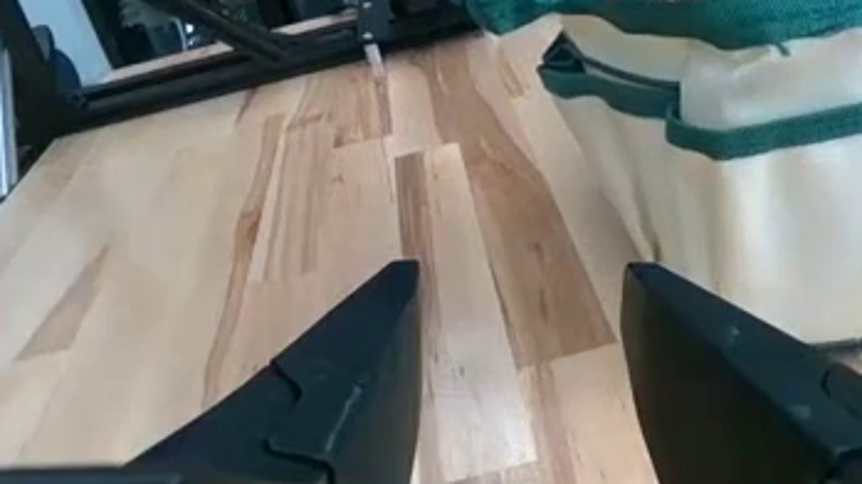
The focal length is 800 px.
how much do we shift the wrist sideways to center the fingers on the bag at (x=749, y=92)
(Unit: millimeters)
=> Right: 75 millimeters.
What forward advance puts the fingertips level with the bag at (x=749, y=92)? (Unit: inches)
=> About 5.1 inches.
